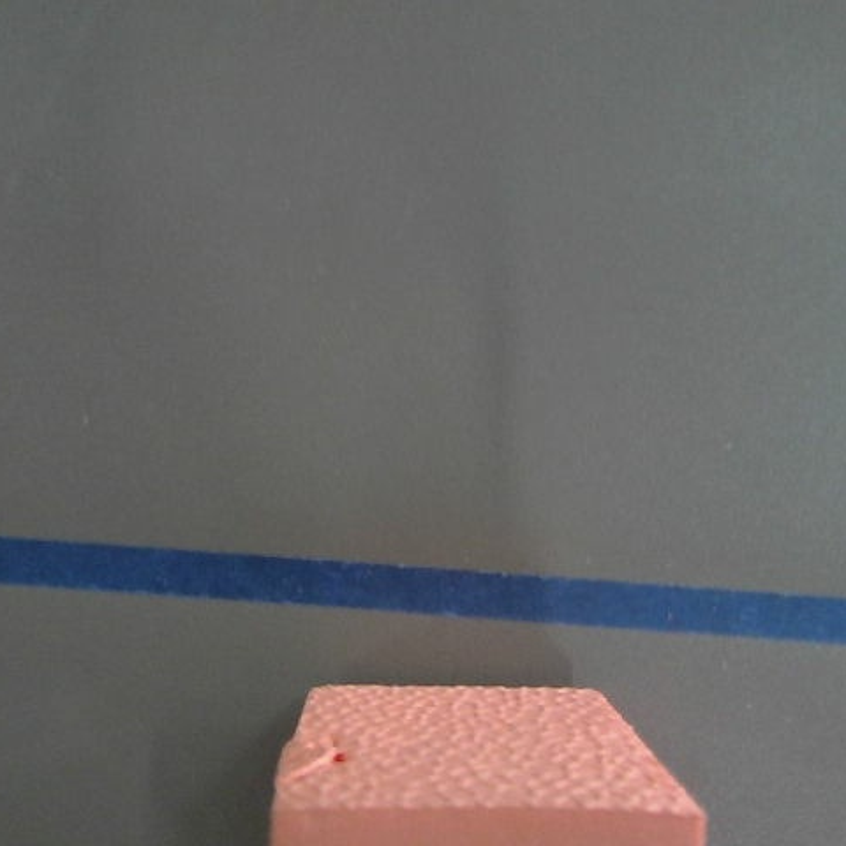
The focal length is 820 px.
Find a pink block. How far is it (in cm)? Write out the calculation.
Location: (386, 765)
Edges: (279, 765), (663, 765)
Apparent span = 663 - 279 = 384 px
Real span: about 6.0 cm
Distance = focal length * real span / apparent span = 820 * 6.0 / 384 = 12.8 cm
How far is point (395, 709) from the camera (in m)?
0.15
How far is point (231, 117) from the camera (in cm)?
18.0
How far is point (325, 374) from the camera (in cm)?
17.8
